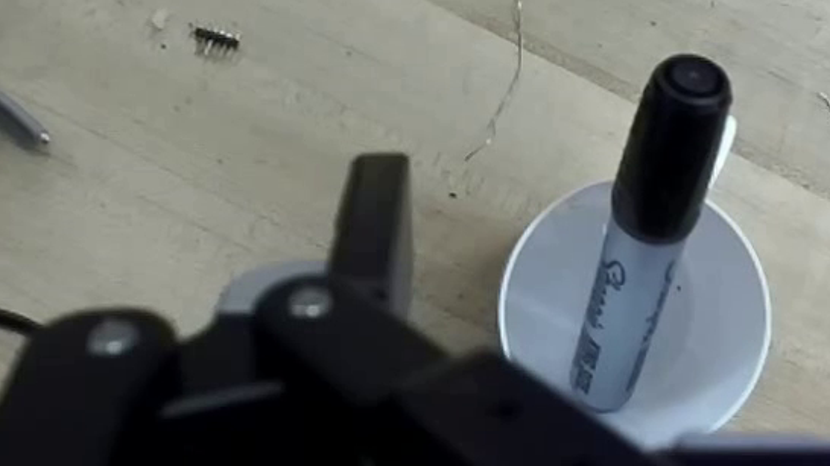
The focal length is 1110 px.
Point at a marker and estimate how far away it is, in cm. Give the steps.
Pixel: (671, 152)
Opposite edges: (610, 221), (683, 244)
Apparent size = sqrt((683 - 610)**2 + (244 - 221)**2) = 77 px
Real size ~ 1.9 cm
Distance = focal length * real size / apparent size = 1110 * 1.9 / 77 = 27.4 cm
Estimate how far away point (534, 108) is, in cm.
38.4
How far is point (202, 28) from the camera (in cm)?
38.1
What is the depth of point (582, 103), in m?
0.385
